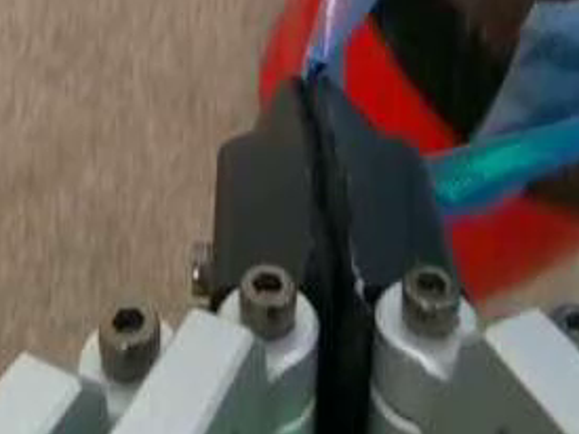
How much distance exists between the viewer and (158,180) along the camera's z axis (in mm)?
382

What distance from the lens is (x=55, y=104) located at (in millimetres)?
371

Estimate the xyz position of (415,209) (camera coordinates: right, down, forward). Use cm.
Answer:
(1.9, -0.1, 10.6)

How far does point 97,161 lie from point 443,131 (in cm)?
19.8

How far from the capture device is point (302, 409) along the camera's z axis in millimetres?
91

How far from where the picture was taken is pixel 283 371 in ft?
0.281

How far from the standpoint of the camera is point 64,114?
1.219ft

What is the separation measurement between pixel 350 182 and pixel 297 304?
0.020 m

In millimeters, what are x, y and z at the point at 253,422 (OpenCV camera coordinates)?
(-4, 18, 82)

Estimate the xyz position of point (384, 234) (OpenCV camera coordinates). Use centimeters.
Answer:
(1.3, 0.2, 9.9)

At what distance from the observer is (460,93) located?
0.249 m

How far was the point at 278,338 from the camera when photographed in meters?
0.088

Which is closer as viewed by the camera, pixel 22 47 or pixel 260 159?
pixel 260 159

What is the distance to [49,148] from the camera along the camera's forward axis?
36.4 centimetres

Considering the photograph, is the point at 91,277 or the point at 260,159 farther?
the point at 91,277

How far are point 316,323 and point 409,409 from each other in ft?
0.046

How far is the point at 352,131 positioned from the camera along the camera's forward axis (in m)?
0.115

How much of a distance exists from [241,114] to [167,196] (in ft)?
0.204

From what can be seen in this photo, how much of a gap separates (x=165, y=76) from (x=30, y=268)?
4.55 inches

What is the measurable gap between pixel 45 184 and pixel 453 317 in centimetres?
31.0
